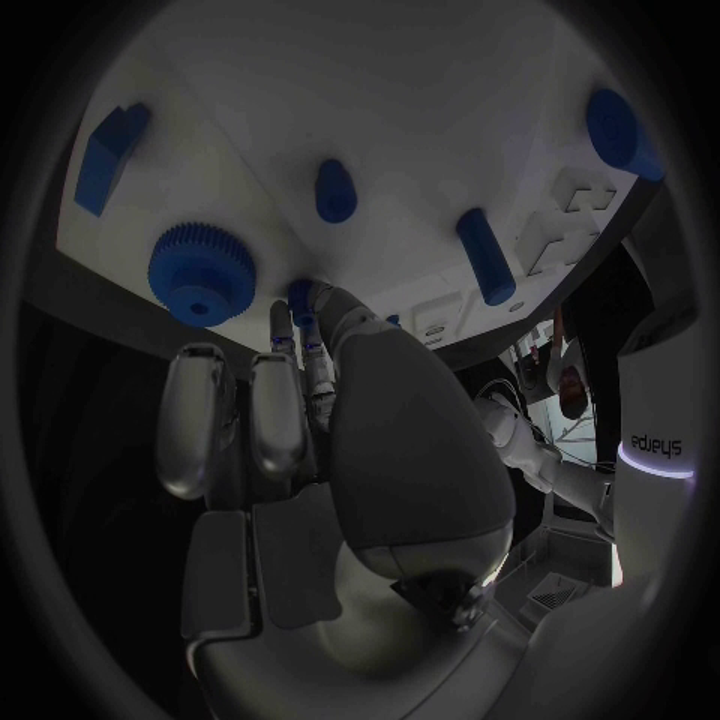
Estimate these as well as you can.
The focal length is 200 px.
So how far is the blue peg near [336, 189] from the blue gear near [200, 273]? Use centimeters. 7.0 cm.
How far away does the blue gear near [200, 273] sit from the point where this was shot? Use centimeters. 7.4 cm.
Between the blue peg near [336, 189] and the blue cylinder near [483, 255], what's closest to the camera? The blue peg.
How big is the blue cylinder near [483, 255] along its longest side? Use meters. 0.038 m.
